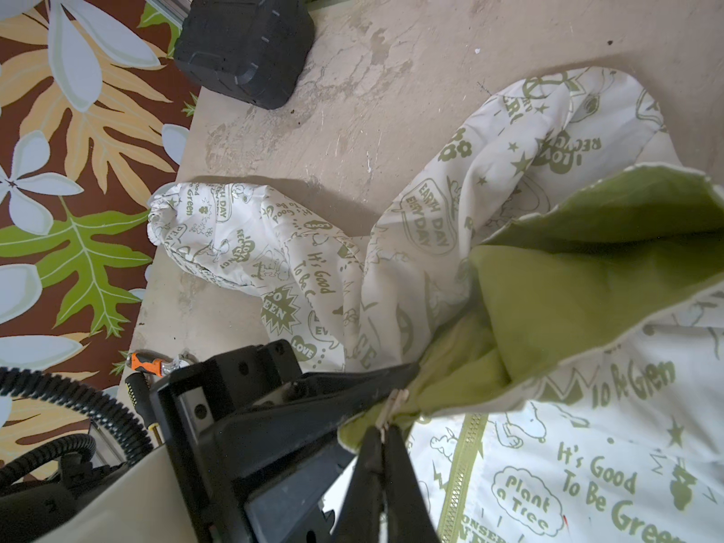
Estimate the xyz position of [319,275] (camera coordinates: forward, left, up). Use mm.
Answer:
(294, 40, -4)

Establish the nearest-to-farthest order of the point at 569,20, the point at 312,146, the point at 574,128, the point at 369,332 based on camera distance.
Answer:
the point at 369,332
the point at 574,128
the point at 569,20
the point at 312,146

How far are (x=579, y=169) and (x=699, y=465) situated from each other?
192mm

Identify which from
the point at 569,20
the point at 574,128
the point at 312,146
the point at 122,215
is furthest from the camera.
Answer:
the point at 122,215

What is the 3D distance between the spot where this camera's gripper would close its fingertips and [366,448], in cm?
1.3

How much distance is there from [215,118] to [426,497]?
0.62 metres

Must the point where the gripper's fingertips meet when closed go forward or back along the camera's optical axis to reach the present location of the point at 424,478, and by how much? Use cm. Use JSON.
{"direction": "back", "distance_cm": 2.2}

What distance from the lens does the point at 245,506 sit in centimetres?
11.5

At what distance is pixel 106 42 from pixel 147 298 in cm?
40.3

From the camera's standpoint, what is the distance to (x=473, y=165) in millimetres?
208

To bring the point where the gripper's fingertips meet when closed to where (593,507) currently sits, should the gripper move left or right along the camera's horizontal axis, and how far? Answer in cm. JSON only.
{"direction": "right", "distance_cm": 15.2}

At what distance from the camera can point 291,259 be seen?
1.035 feet

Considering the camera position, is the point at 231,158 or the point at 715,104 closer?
the point at 715,104

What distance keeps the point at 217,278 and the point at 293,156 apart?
18.6 cm

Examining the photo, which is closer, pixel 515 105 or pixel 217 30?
pixel 515 105

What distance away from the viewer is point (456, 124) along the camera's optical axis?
0.30 metres

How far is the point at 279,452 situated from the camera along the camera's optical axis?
0.12 m

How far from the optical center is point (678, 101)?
0.21 m

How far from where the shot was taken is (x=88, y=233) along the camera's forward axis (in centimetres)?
55.6

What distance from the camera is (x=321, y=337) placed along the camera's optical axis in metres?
0.33

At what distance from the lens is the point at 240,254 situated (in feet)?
1.39

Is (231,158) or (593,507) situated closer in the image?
(593,507)

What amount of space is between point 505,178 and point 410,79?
0.665ft

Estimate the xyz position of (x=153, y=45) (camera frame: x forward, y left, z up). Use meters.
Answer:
(0.578, 0.379, 0.384)

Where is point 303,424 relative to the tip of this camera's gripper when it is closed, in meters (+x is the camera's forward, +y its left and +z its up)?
(0.025, 0.029, -0.005)

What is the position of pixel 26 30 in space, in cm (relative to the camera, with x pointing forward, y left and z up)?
(46.1, 47.4, 31.8)

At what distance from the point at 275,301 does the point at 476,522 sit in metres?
0.27
